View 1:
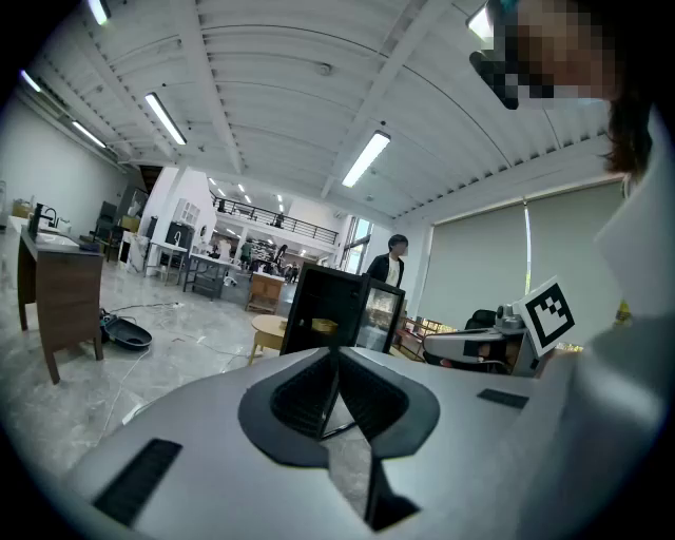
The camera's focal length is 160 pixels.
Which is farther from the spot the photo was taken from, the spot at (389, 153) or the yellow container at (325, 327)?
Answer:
The spot at (389, 153), by depth.
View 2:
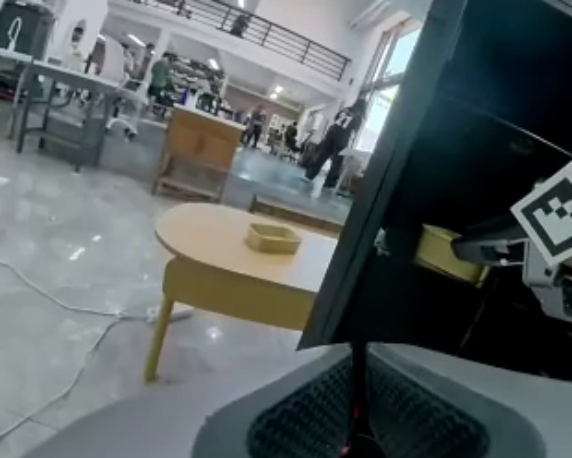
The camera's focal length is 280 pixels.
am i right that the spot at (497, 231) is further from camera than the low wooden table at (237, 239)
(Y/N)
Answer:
N
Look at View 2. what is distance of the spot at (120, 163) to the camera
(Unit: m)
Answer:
The camera is 2.56 metres from the spot at (120, 163).
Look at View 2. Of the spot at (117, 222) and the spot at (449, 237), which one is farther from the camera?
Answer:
The farther one is the spot at (117, 222).
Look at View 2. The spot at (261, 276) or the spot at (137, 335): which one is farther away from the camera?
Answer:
The spot at (137, 335), it's more distant.
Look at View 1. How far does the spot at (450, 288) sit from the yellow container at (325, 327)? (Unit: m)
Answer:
Somewhere around 2.30 metres.
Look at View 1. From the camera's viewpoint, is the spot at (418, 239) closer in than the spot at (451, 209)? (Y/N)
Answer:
N
